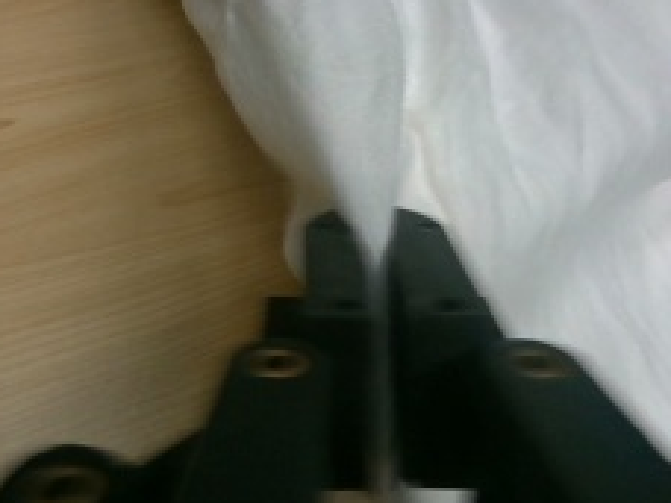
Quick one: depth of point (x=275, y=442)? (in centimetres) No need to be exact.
approximately 6 centimetres

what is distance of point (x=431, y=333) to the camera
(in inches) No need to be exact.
approximately 3 inches

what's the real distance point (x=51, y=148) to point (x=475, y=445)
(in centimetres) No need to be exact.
approximately 20 centimetres

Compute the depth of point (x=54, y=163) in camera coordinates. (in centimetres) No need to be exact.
approximately 22 centimetres

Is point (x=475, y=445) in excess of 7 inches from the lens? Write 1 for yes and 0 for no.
0

